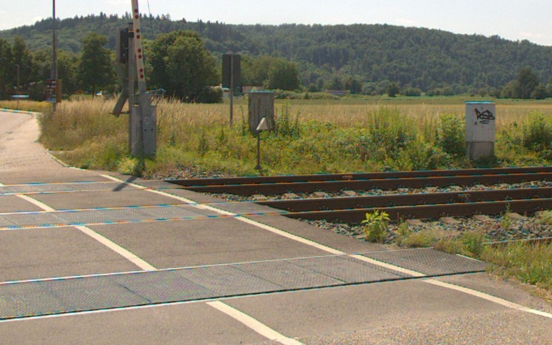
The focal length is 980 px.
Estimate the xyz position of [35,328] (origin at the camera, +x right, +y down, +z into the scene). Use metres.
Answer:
(-1.70, 1.05, 7.20)

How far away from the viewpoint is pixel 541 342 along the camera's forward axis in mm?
6513

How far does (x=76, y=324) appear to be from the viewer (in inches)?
288

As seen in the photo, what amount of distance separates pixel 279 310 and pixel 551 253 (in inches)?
148

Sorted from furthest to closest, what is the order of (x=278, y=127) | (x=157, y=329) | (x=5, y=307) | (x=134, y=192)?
(x=278, y=127) → (x=134, y=192) → (x=5, y=307) → (x=157, y=329)

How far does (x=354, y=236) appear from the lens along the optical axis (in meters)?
11.5

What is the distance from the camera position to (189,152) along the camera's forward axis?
867 inches

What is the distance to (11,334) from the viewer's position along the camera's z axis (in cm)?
703

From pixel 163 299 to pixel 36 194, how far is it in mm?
8193

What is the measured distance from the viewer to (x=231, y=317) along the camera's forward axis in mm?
7460

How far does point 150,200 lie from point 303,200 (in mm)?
2306

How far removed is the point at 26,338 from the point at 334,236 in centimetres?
505

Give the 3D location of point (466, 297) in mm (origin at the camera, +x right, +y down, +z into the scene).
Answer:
(1564, 977, 8018)

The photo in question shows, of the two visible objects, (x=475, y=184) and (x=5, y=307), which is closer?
(x=5, y=307)

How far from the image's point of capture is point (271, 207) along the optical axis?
1452cm

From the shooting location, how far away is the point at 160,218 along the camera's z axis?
12767mm

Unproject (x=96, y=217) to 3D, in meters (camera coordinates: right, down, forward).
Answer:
(-2.30, 0.54, 12.91)

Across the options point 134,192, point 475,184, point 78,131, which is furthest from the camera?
point 78,131

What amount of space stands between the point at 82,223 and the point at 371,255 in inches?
155

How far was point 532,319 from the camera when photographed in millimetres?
7269

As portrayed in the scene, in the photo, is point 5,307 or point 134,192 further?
point 134,192

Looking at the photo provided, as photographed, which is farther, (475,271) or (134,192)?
(134,192)

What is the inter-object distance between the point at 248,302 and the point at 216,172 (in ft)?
41.2
